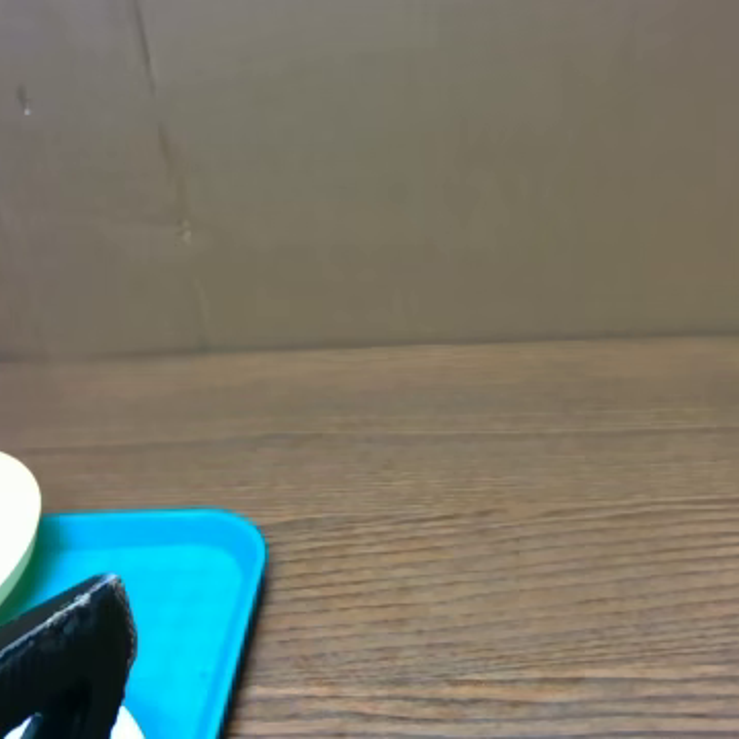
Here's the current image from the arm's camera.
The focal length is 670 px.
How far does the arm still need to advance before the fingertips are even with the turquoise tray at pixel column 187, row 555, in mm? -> The turquoise tray at pixel column 187, row 555 lies ahead of the gripper tips, along the gripper axis, by 216 mm.
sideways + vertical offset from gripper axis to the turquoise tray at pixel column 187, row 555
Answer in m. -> The in-plane displacement from the gripper axis to the turquoise tray at pixel column 187, row 555 amounts to 0.144 m to the left and 0.174 m down.
